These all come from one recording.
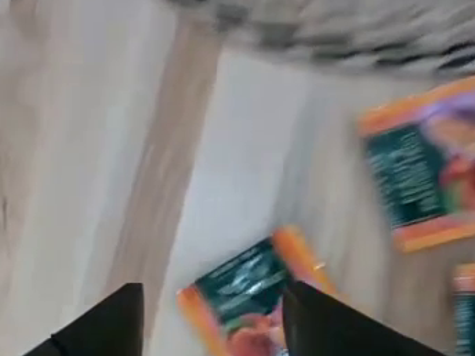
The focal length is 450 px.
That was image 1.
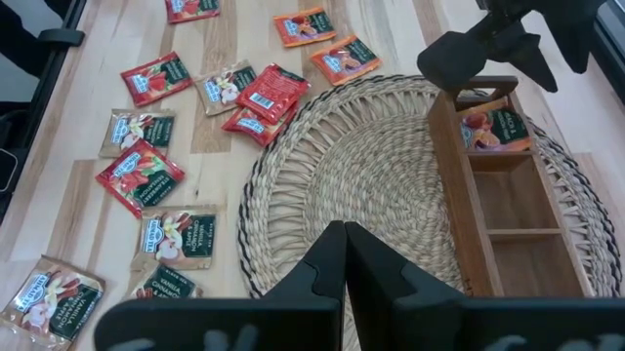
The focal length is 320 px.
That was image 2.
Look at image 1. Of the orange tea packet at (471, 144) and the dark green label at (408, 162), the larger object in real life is the orange tea packet.
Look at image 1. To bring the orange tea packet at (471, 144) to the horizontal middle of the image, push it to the left.
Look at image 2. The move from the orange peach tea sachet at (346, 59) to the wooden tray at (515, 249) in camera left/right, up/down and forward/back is 14.9 cm to the right, 22.6 cm down and 12.3 cm back.
